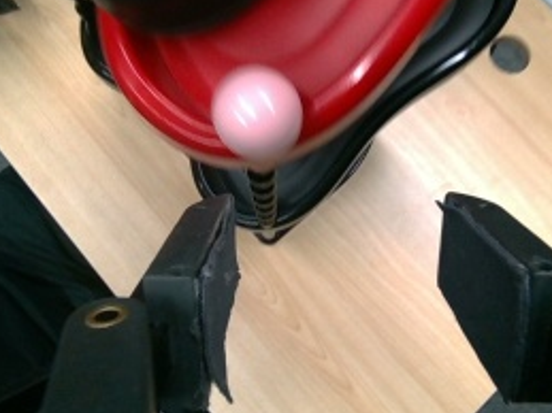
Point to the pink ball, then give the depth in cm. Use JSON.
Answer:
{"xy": [258, 113], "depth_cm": 15.1}

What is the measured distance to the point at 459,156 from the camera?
0.504 metres

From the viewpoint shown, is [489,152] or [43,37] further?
[43,37]

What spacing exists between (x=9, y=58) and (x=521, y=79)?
0.586 meters

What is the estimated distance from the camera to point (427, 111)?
513mm

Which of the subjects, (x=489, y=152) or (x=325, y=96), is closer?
(x=325, y=96)

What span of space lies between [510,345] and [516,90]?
52.8 cm

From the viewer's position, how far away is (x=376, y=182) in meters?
0.501

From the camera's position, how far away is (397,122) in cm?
51.2

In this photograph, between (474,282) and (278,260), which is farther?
(278,260)

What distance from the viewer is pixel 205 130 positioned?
0.186 m

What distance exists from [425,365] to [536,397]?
0.428m

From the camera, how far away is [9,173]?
2.013 feet

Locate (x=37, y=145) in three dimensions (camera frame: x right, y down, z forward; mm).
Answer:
(-257, -66, 514)

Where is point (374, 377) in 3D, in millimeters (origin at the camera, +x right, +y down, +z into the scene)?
(99, 173, 465)

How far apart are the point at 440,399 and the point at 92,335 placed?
0.473m

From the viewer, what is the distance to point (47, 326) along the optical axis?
50.9 centimetres

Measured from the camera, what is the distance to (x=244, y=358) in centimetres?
47.0
